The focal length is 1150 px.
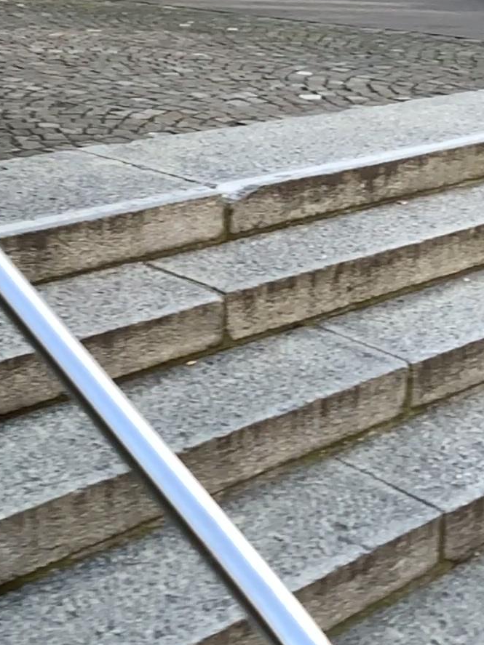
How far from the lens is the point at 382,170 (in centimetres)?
380

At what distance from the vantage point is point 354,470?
8.62ft

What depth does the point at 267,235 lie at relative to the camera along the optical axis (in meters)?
3.26

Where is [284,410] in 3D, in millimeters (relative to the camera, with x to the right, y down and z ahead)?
(93, 195, 2594)

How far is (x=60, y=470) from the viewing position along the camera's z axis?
2.23 m

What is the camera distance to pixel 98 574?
2.17m

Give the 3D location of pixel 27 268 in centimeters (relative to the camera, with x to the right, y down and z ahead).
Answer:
(-52, -13, 277)

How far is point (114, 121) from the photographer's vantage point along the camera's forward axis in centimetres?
400

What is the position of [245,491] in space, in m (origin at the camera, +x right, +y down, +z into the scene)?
(0.01, 0.35, 2.42)

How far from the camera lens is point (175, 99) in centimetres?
443

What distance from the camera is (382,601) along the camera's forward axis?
7.84 ft

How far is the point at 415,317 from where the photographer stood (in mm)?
3160
